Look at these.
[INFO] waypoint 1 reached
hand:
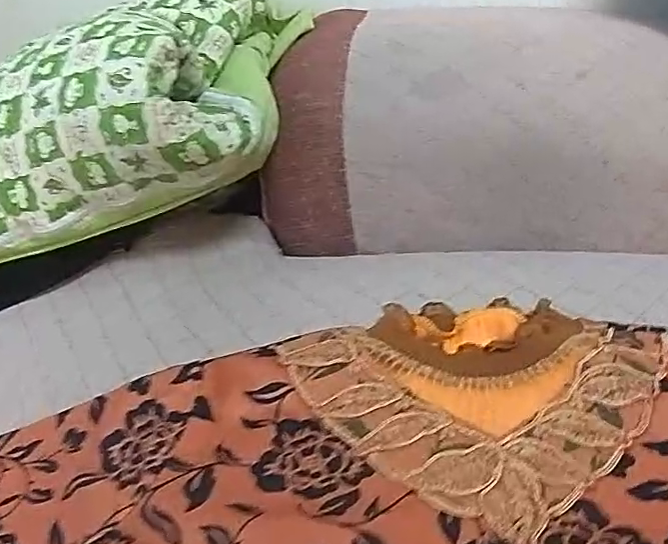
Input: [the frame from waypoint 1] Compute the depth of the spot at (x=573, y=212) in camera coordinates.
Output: Approximately 0.581 m
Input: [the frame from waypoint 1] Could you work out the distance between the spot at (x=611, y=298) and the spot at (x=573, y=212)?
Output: Approximately 0.127 m
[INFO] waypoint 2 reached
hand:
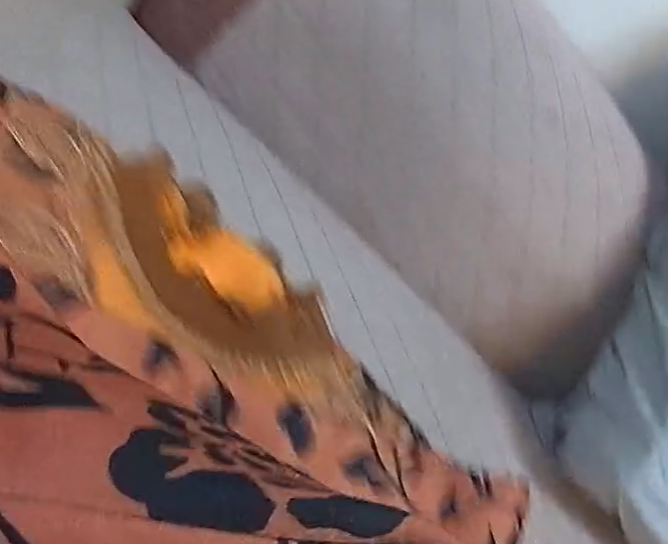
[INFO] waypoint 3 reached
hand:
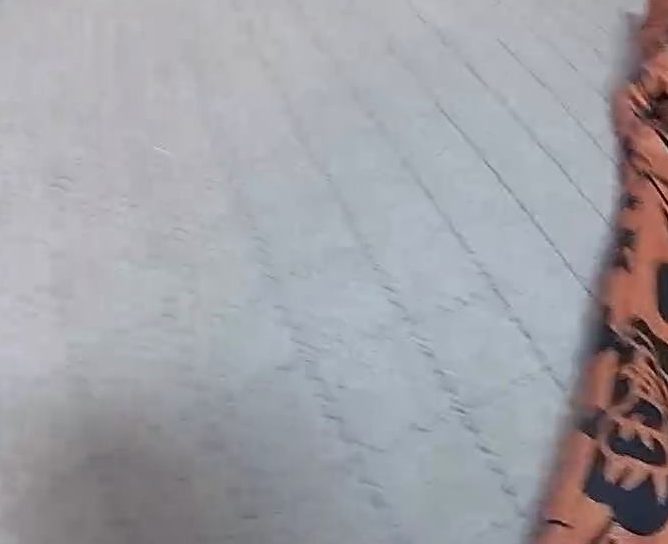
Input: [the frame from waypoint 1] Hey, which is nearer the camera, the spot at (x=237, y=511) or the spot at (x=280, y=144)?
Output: The spot at (x=237, y=511)
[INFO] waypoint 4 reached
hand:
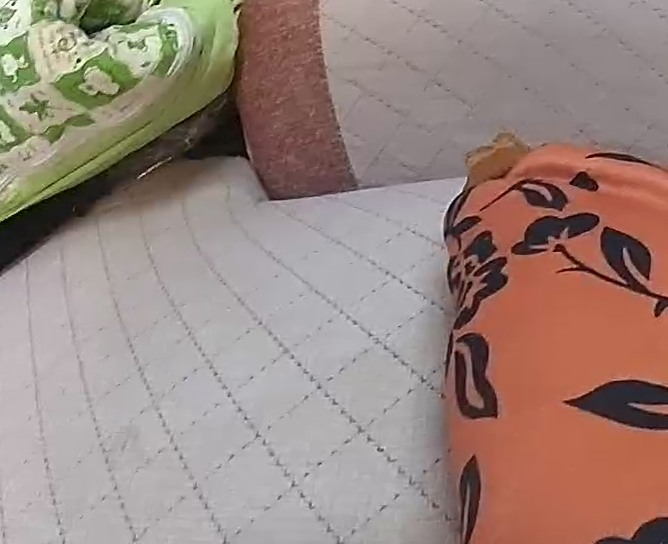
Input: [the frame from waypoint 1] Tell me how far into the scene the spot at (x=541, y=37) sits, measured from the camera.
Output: Approximately 0.607 m
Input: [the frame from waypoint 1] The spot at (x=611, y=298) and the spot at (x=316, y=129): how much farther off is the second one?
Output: Approximately 0.131 m
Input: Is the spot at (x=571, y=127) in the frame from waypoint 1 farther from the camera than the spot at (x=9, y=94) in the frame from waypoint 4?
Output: Yes
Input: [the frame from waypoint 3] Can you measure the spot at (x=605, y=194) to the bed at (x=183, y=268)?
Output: Approximately 0.174 m
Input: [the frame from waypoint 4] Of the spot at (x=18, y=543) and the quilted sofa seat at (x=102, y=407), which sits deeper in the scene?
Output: The quilted sofa seat at (x=102, y=407)
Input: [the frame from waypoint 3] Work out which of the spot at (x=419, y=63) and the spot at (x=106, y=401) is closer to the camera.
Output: The spot at (x=106, y=401)
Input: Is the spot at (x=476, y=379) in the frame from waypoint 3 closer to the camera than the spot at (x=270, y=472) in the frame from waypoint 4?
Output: Yes
